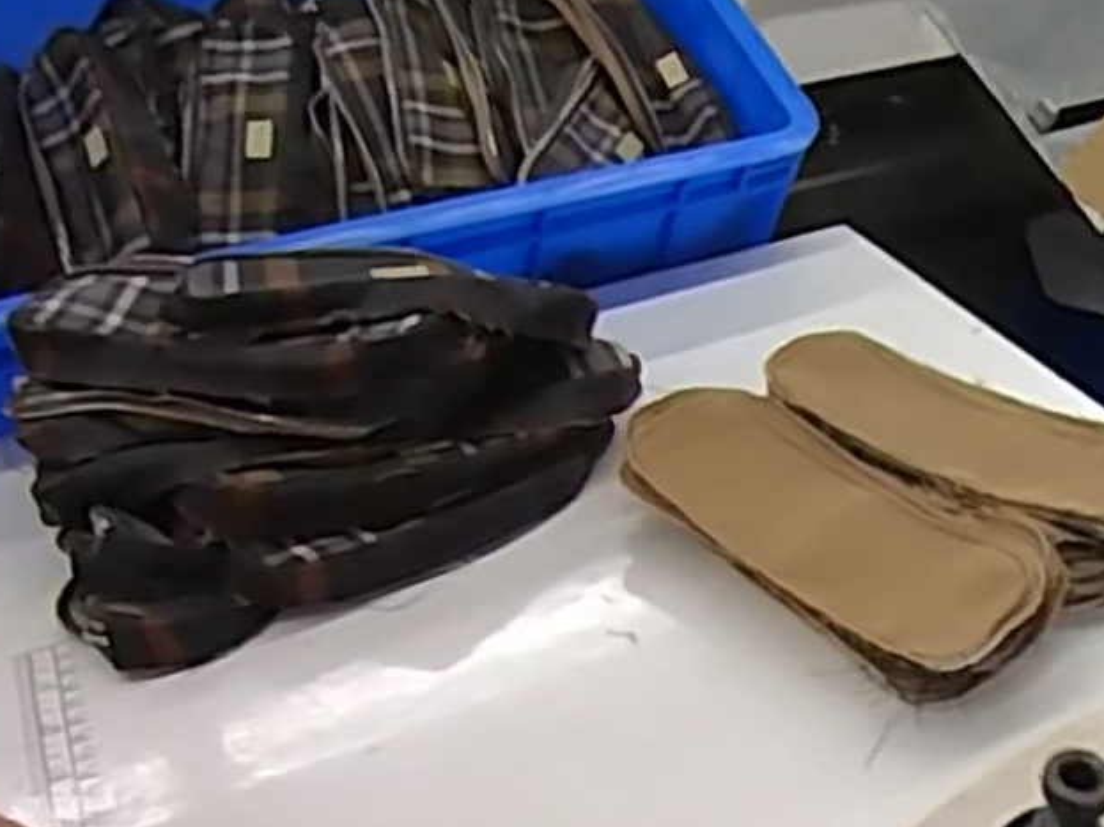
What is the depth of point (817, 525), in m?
0.542
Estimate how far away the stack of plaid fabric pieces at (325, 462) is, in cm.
58.9
